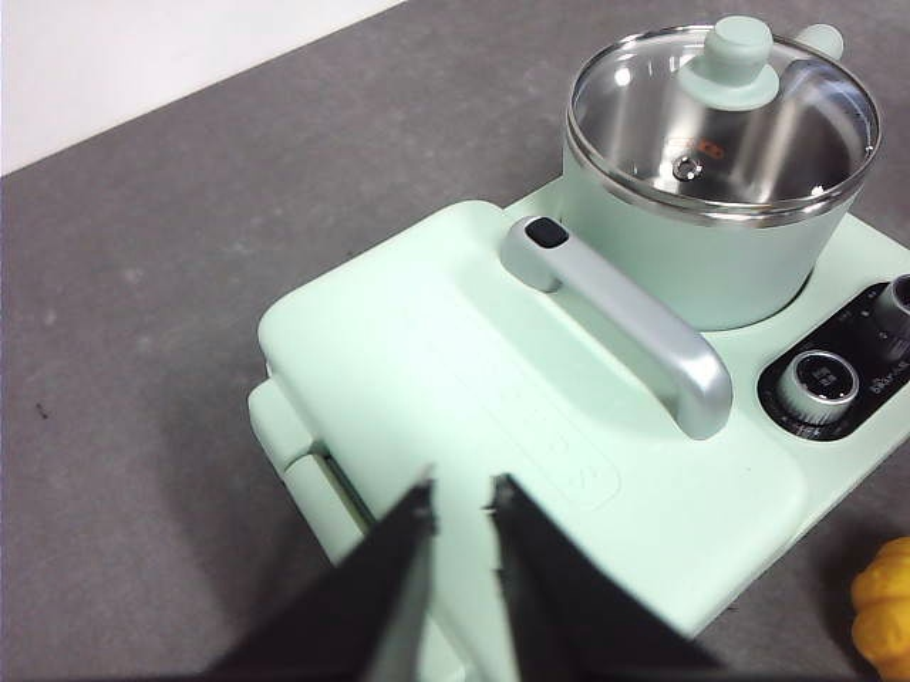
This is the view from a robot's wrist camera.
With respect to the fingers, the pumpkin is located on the right.
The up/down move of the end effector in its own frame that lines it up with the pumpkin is 0.139 m down.
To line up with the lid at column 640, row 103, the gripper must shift right.
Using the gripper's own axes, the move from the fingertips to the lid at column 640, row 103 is 0.099 m right, 0.070 m up and 0.277 m forward.
